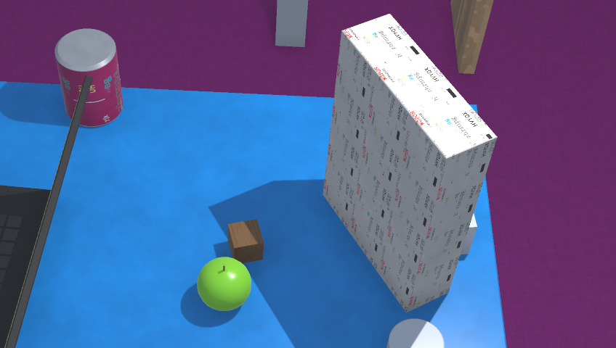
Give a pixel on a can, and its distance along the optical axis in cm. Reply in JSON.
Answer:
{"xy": [95, 63], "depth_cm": 122.2}

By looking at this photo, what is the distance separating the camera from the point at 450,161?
94.7 centimetres

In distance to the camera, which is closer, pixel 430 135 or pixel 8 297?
pixel 430 135

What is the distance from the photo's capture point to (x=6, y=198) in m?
1.210

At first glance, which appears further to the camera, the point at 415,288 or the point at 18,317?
the point at 415,288

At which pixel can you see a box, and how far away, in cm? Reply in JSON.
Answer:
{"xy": [403, 160], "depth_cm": 102.0}

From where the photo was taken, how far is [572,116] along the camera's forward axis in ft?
8.687

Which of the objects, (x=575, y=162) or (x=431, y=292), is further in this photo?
(x=575, y=162)

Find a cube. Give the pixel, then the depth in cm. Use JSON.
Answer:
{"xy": [245, 241], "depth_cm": 116.3}

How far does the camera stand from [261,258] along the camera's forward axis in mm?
1188

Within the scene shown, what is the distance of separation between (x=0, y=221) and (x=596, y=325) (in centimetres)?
149.0

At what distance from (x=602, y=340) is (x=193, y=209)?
131.5cm

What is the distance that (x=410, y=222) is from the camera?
1.059 m

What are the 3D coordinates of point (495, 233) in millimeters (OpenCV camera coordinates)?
(445, 140, 2397)

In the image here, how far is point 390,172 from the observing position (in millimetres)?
1058

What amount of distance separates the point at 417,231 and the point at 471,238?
157 millimetres

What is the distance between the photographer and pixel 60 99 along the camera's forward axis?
1.329 meters

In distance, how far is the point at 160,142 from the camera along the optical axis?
1.293m

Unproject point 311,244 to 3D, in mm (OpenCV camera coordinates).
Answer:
(5, 85, 1208)

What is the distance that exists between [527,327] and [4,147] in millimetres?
1351
